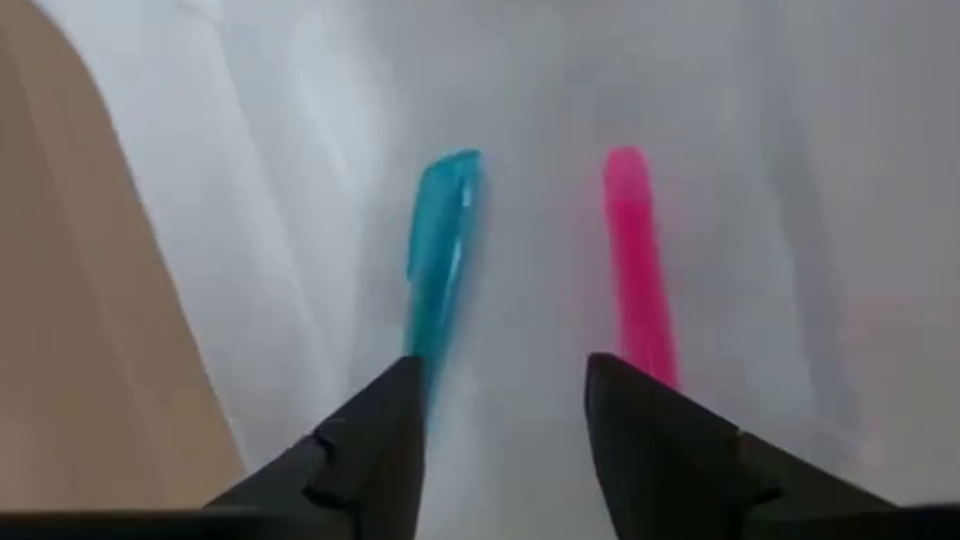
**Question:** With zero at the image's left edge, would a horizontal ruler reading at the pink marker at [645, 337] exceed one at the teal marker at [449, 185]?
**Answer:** yes

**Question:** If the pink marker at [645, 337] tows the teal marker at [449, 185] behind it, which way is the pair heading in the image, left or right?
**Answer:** right

